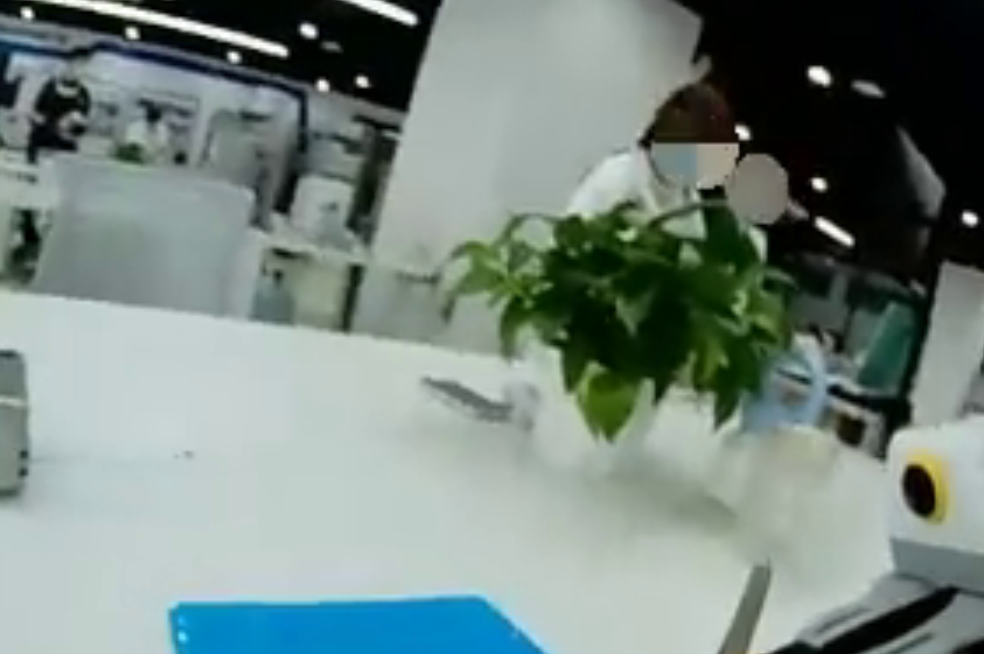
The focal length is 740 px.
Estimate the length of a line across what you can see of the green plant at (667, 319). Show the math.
True size ≈ 33.3 cm
Endpoints: (501, 332), (787, 310)
Apparent size = √((787 - 501)² + (332 - 310)²) = 287 px
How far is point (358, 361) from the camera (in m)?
1.068
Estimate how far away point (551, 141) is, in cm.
316.4
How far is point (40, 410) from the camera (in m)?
0.566
